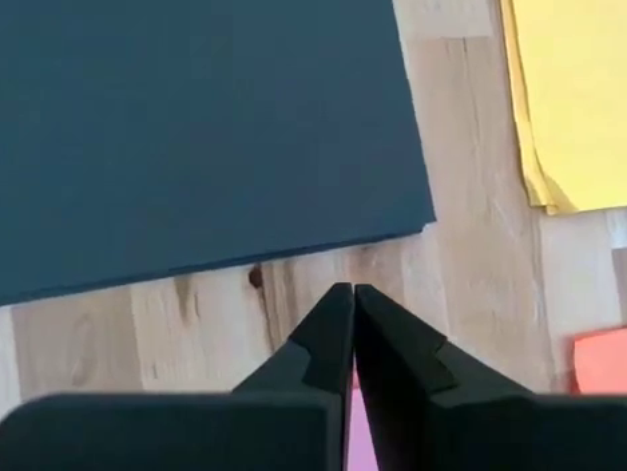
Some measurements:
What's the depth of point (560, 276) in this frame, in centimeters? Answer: 20.0 cm
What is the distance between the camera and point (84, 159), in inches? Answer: 6.6 in
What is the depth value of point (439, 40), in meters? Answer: 0.197 m
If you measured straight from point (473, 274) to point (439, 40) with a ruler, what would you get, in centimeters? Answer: 10.8 cm
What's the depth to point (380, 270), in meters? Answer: 0.187 m
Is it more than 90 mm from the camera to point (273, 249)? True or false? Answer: true
